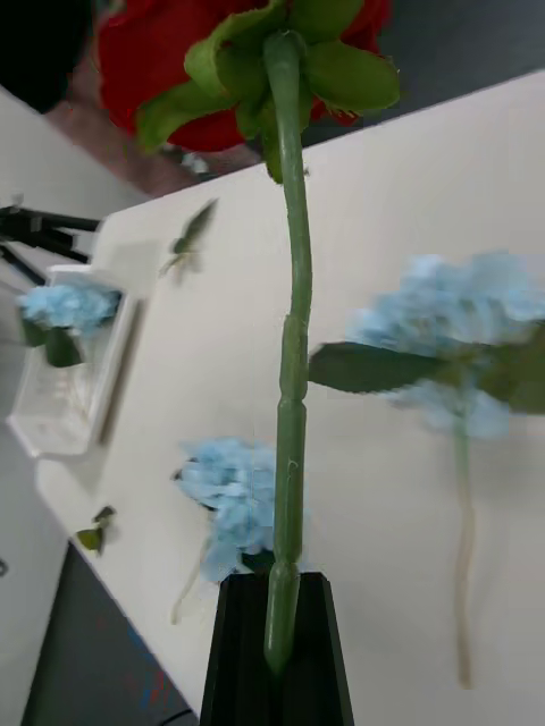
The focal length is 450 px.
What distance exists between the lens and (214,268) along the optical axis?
0.708m

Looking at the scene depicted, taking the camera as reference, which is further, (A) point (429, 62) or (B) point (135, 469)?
(A) point (429, 62)

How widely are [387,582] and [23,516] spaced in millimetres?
2667

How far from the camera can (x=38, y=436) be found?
906mm

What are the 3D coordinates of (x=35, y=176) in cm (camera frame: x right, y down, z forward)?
(-125.4, -102.3, 239.9)

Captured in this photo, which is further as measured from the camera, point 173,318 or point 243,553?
point 173,318

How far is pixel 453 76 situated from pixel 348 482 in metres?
1.500

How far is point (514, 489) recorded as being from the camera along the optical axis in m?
0.330

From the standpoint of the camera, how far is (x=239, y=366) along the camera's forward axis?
1.991 feet

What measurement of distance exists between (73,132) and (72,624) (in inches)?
98.80

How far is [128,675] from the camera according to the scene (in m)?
1.979

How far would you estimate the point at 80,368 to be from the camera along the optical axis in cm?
102.6

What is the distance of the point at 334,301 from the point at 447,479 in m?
0.227

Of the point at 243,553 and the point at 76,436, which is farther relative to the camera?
the point at 76,436

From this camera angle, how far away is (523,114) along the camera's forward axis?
1.255 ft

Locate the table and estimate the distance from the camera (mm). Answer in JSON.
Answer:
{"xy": [374, 192], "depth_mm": 493}

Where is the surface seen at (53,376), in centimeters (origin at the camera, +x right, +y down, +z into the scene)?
(-48.9, 2.7, 102.2)

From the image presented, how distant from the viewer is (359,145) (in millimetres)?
524
